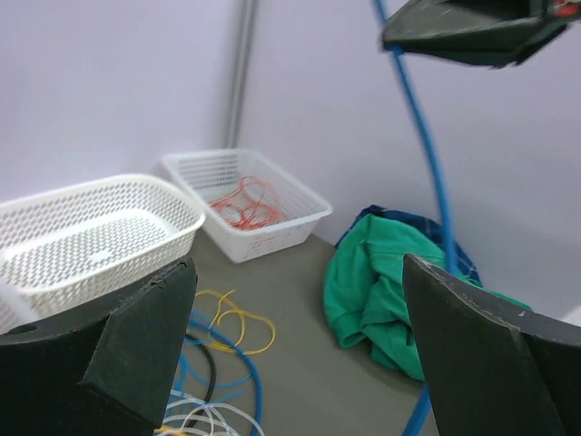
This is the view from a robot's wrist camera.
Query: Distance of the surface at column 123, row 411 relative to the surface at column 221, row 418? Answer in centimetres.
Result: 41.8 centimetres
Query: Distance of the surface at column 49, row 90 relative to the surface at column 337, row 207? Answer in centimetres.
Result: 61.1 centimetres
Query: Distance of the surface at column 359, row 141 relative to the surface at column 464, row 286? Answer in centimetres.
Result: 71.2 centimetres
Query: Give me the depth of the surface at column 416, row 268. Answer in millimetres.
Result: 132 millimetres
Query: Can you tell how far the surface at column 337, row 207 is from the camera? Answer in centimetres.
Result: 86.8 centimetres
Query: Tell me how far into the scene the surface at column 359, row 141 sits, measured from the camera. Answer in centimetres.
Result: 78.4 centimetres
